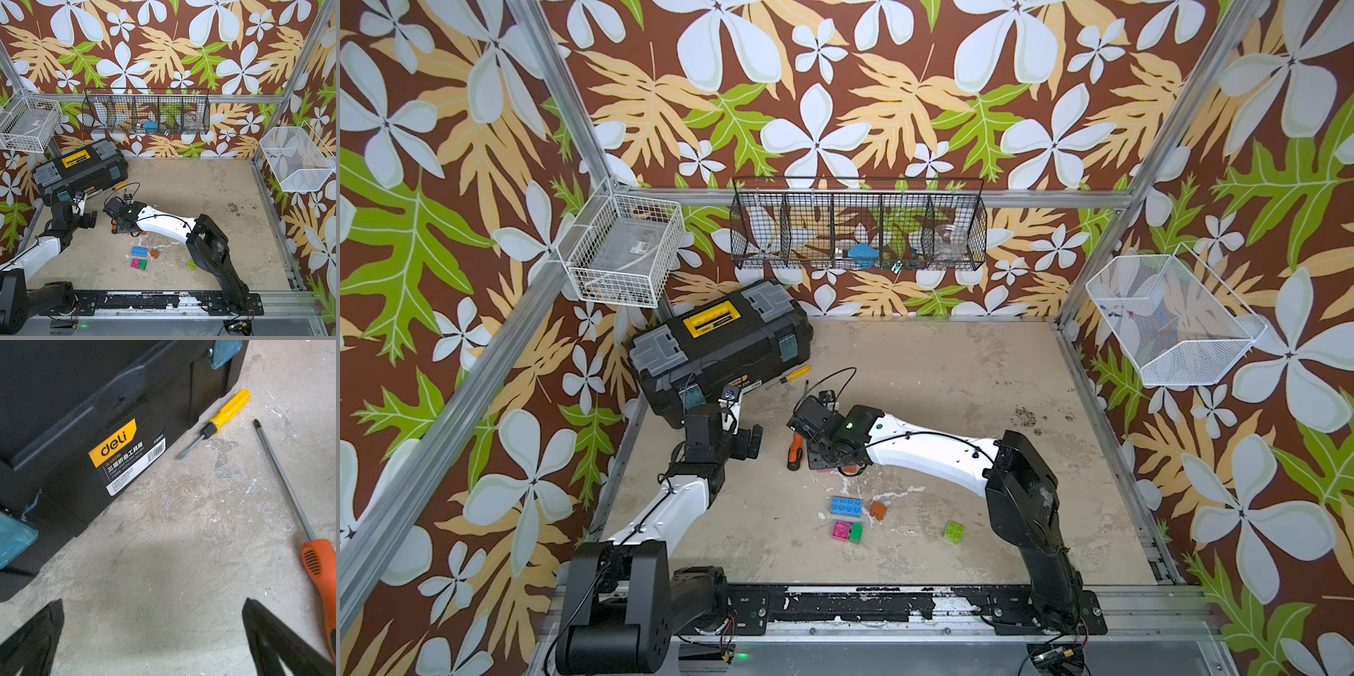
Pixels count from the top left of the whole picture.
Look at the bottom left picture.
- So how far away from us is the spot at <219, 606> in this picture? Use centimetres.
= 16.8
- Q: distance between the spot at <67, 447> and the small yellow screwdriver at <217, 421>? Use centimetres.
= 17.8
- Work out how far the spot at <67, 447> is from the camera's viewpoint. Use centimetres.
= 11.8
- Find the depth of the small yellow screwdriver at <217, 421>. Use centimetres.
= 23.0
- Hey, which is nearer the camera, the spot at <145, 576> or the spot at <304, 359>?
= spot at <145, 576>
